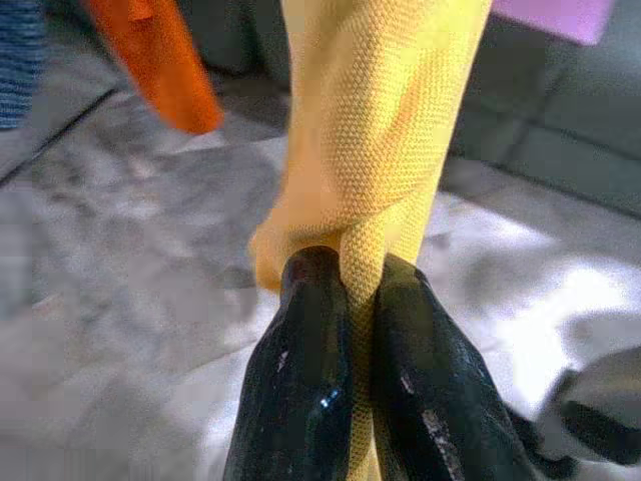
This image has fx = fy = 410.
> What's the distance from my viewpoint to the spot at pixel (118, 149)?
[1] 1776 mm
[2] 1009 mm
2
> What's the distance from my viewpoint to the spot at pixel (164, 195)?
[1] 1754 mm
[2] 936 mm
2
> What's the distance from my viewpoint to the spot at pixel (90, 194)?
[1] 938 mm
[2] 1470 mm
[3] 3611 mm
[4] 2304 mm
1
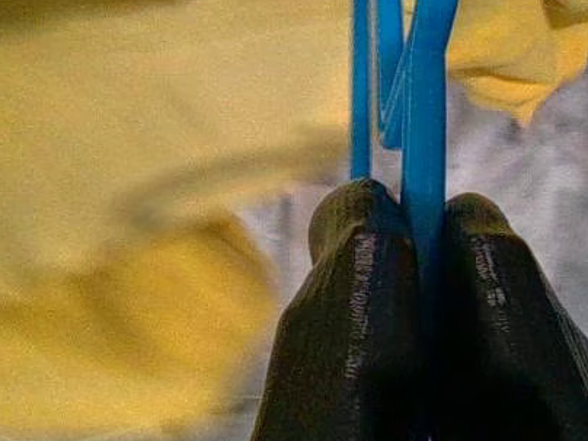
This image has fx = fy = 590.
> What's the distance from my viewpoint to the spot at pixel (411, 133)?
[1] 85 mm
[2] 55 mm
1
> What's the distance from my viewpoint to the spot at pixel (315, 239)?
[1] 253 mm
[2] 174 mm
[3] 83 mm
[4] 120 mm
3
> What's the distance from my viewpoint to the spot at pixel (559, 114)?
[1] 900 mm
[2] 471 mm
1
